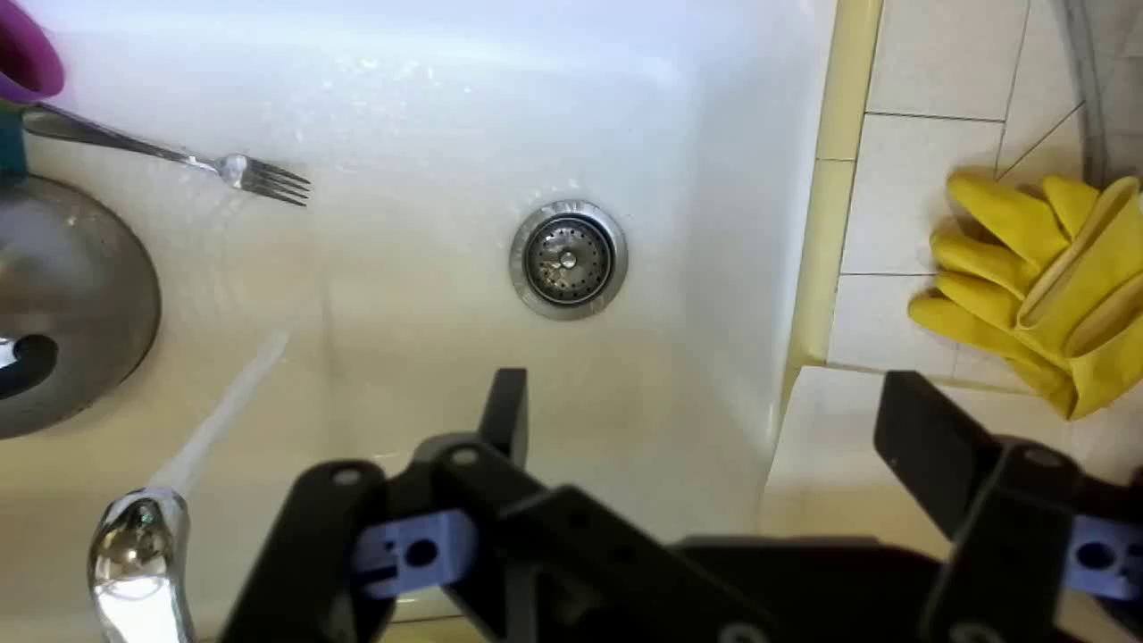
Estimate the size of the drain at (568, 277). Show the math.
Real size ≈ 11.0 cm
Endpoints: (568, 201), (568, 319)
Size in pixels = 319 - 201 = 118 px
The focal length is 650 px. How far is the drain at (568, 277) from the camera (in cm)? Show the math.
Depth = focal length * real size / size in pixels = 650 * 11.0 / 118 = 60.6 cm
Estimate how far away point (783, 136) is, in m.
0.475
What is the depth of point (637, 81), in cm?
56.8
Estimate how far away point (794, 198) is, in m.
0.473
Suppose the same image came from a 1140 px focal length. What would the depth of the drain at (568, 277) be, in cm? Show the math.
Depth = focal length * real size / size in pixels = 1140 * 11.0 / 118 = 106.3 cm
